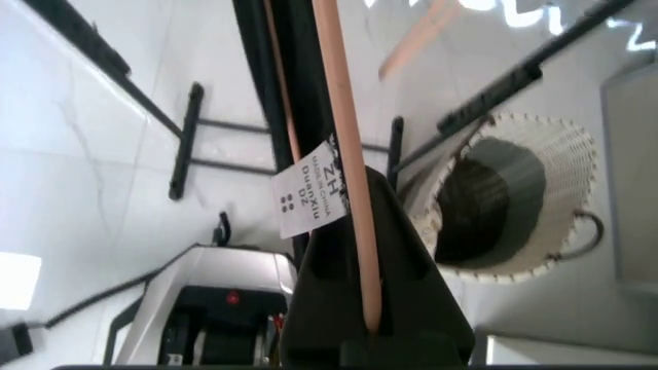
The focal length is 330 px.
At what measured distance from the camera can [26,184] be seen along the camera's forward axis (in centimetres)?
105.7

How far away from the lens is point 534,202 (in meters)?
0.94

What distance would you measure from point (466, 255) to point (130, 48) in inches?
52.80

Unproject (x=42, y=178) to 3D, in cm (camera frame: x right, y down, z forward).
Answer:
(-91.3, -1.6, 106.6)

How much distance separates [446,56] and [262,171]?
83.1 centimetres

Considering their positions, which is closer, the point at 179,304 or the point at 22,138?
the point at 179,304

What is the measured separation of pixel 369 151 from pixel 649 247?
1.02 m

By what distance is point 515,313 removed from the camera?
1161 millimetres

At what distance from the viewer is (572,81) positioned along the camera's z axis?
1319 millimetres

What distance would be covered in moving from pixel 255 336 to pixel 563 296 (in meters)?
1.10

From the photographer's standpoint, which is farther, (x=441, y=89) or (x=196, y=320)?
(x=441, y=89)

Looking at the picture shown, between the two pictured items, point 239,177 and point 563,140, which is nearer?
point 563,140

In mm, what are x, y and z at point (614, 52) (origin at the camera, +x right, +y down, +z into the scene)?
(1202, -539, 1352)

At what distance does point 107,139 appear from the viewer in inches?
43.61

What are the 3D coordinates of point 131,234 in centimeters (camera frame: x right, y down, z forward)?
(-62.7, 16.7, 107.1)

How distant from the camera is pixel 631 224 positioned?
1182 millimetres

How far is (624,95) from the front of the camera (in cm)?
126.4

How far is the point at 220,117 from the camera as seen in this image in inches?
45.69

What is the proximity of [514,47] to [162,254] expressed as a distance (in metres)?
1.51

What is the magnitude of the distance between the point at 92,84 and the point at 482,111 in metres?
1.22

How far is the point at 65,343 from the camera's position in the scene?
1.00 metres
